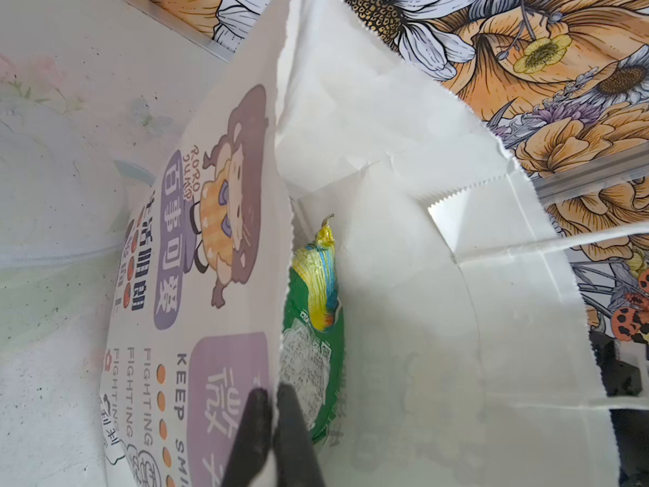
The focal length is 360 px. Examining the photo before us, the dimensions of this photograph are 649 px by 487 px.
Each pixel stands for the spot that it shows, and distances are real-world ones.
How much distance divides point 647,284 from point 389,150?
0.698m

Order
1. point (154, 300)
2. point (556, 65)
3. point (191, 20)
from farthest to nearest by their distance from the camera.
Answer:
1. point (556, 65)
2. point (191, 20)
3. point (154, 300)

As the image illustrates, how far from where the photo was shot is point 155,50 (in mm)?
370

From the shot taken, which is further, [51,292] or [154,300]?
[51,292]

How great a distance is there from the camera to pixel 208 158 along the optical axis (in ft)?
0.453

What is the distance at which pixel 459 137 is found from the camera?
7.67 inches

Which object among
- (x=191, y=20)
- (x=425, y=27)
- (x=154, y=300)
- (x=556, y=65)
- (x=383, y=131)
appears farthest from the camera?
(x=556, y=65)

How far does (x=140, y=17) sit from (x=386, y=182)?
1.138 feet

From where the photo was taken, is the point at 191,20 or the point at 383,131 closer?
the point at 383,131

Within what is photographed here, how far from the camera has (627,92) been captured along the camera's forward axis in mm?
590

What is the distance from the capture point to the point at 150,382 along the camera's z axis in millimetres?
174

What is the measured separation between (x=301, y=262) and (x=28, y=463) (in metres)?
0.224

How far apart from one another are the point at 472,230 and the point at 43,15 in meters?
0.408

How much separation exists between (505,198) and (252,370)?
16.8cm

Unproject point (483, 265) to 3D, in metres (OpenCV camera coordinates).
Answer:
(0.091, 0.011, 0.232)

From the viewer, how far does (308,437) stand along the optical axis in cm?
8.0

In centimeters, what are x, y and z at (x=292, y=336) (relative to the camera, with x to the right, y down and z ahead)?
(-2.0, 5.0, 21.6)

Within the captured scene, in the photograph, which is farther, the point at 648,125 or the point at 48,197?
the point at 648,125

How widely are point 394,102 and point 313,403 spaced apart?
0.171m

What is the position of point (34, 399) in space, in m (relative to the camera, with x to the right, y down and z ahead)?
(-0.205, 0.103, 0.241)

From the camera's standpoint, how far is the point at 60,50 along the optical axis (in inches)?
11.71

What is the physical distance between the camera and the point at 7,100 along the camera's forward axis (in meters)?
0.260

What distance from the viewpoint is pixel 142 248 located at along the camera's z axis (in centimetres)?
20.2
